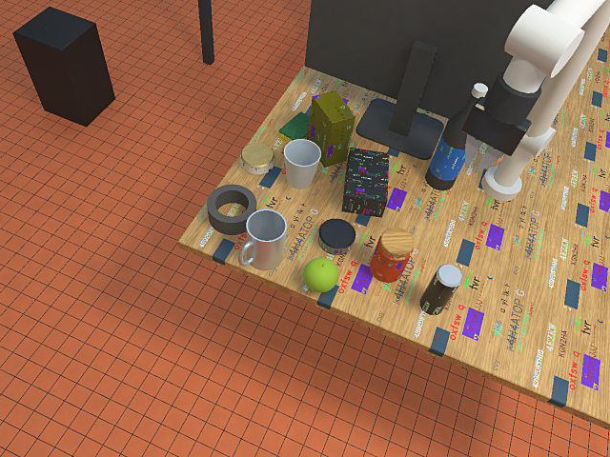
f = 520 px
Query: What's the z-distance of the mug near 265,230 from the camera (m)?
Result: Close to 1.2 m.
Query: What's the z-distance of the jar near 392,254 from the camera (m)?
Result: Close to 1.1 m.
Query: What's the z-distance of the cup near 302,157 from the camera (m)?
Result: Close to 1.3 m.
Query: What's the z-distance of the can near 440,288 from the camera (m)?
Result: Close to 1.0 m.
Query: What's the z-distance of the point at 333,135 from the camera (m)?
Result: Close to 1.3 m.
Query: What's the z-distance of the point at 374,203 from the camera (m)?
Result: Close to 1.2 m.
